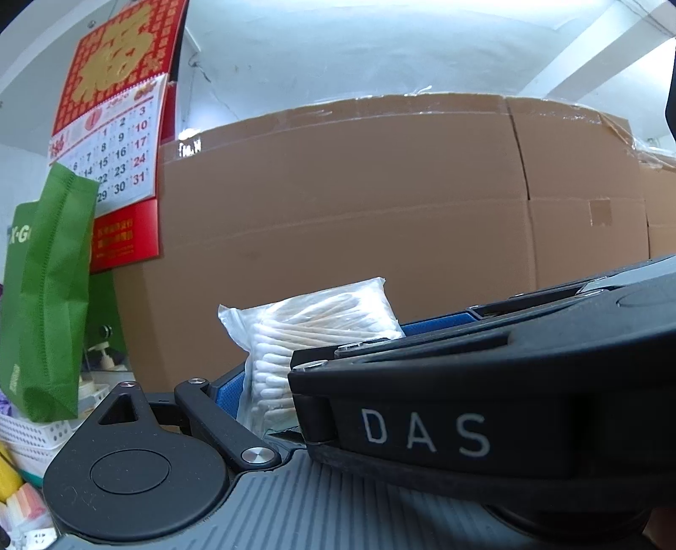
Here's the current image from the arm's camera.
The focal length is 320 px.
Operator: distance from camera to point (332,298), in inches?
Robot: Point (332,298) sits about 6.0 in away.
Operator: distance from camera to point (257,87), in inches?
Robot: Point (257,87) sits about 54.7 in away.
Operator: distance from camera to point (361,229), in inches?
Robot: Point (361,229) sits about 15.9 in away.
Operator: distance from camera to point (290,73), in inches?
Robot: Point (290,73) sits about 52.3 in away.
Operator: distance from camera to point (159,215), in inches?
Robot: Point (159,215) sits about 15.9 in away.
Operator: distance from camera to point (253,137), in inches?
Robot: Point (253,137) sits about 15.4 in away.
